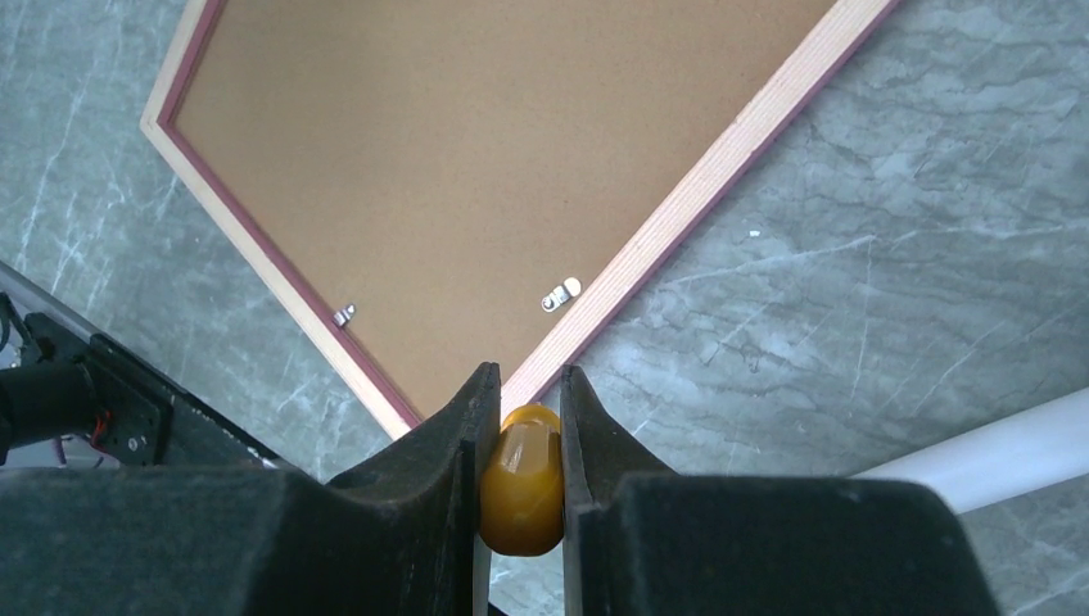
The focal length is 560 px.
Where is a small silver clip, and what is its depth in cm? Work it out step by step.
Location: (569, 289)
Opposite edges: (543, 308), (578, 282)
Size in pixels = sqrt((578 - 543)^2 + (308 - 282)^2) = 44 px
Actual size: about 2.2 cm
Depth = focal length * actual size / size in pixels = 560 * 2.2 / 44 = 28.0 cm
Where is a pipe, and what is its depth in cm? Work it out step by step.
Location: (1019, 454)
Opposite edges: (972, 431), (997, 501)
Size in pixels = sqrt((997 - 972)^2 + (501 - 431)^2) = 74 px
Actual size: about 2.6 cm
Depth = focal length * actual size / size in pixels = 560 * 2.6 / 74 = 19.7 cm
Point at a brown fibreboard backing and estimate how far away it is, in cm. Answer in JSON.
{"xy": [447, 141], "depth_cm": 29.8}
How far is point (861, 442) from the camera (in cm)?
23.7
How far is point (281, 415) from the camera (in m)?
0.387
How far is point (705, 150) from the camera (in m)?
0.243
